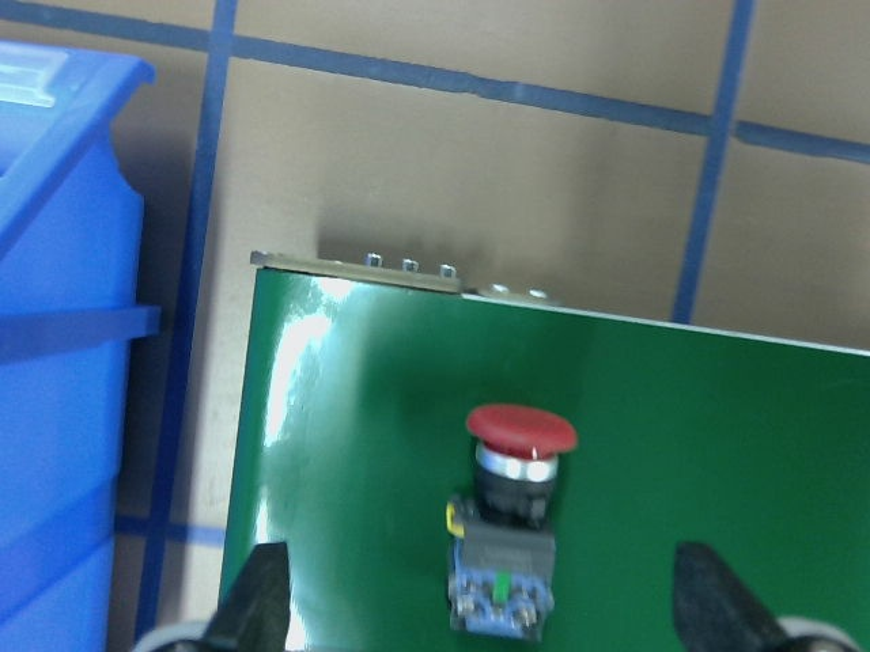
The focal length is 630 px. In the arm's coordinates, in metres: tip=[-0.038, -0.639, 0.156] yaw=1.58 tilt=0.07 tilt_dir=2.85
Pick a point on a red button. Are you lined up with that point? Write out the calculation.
Red button: at (518, 431)
Spot straight below the gripper: (467, 466)
Offset right in the picture ≈ 0.018 m
Offset up in the picture ≈ 0.017 m
Picture right, in the arm's axes = (cos(yaw), sin(yaw)) = (cos(1.58), sin(1.58)) = (-0.009, 1.000)
Picture up, in the arm's axes = (-sin(yaw), cos(yaw)) = (-1.000, -0.009)
Move = offset right × picture right + offset up × picture up = 0.018 × (-0.009, 1.000) + 0.017 × (-1.000, -0.009) = (-0.017, 0.018) m
New position = tip + move = (-0.038, -0.639) + (-0.017, 0.018) = (-0.055, -0.621) m
Distance to move = √((-0.017)² + 0.018²) = 0.025 m
Lined up (within 0.02 m)? 0.025 ≥ 0.02, so no
